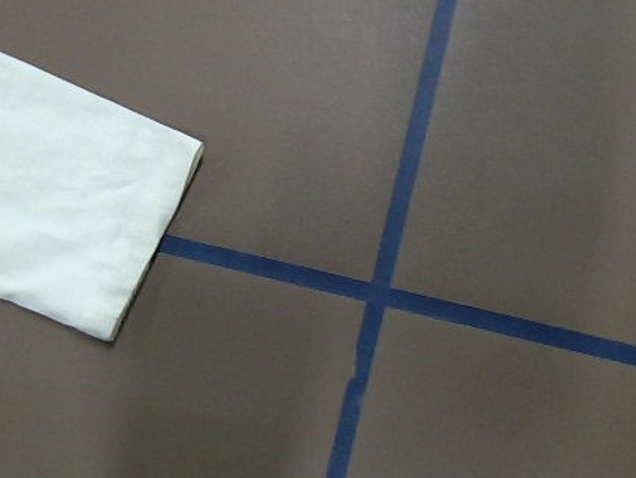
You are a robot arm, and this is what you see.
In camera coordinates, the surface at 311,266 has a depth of 0.358 m.
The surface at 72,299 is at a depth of 0.359 m.
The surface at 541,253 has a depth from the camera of 0.352 m.
